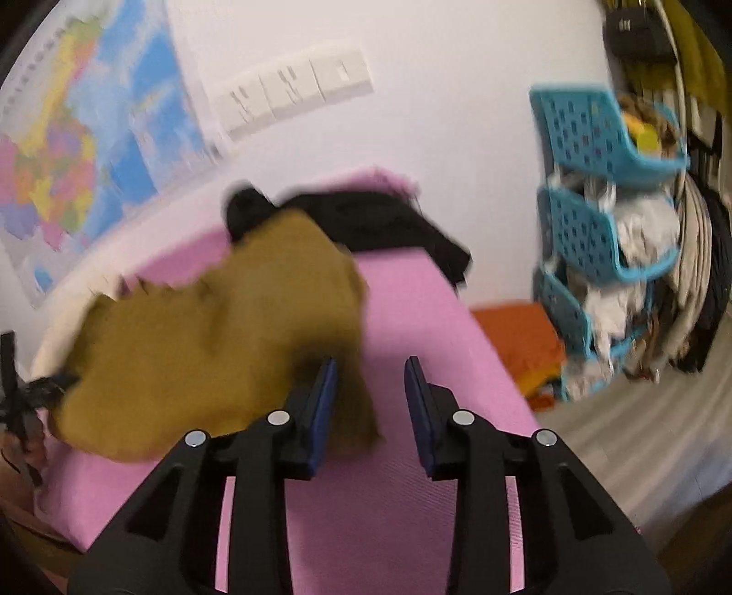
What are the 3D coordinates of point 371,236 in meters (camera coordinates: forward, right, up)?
(0.307, 0.005, 0.068)

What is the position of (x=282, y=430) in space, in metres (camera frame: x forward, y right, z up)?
(0.071, -0.024, -0.037)

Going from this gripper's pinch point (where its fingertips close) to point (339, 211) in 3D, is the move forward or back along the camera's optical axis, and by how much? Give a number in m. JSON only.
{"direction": "forward", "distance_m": 0.213}

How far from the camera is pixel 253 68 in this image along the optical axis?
331 mm

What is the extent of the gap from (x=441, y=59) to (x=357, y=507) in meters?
0.619

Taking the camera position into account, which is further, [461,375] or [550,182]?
[550,182]

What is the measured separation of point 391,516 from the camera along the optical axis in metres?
0.110

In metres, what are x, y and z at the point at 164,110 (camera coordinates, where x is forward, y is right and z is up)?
(0.326, -0.369, 0.340)

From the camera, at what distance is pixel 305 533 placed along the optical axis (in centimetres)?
10.9

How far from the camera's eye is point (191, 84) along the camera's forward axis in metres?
0.315

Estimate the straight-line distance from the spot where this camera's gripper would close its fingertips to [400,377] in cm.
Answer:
5.5

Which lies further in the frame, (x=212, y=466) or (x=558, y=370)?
(x=558, y=370)

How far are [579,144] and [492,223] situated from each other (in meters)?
0.270

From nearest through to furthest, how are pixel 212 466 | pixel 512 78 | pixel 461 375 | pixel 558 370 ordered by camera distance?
pixel 212 466 → pixel 461 375 → pixel 512 78 → pixel 558 370

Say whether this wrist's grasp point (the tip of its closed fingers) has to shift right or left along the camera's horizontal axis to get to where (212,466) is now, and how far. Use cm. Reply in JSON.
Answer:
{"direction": "left", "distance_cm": 4.4}

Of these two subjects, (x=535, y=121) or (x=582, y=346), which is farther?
(x=582, y=346)

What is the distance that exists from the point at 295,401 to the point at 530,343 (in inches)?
26.68

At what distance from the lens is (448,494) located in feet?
0.369

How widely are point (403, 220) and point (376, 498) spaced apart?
27.3 centimetres

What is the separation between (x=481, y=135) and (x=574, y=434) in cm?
86.1

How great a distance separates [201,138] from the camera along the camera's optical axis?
38.1 cm

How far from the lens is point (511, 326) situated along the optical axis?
66.1cm

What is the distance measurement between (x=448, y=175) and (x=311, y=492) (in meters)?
0.542

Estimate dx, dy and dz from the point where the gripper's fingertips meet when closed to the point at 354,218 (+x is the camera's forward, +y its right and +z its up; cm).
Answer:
(19.3, -1.7, 13.0)

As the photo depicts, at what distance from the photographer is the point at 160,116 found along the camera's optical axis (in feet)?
1.082

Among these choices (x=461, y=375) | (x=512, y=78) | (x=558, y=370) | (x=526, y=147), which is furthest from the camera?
(x=558, y=370)

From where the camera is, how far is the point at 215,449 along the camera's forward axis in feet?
0.214
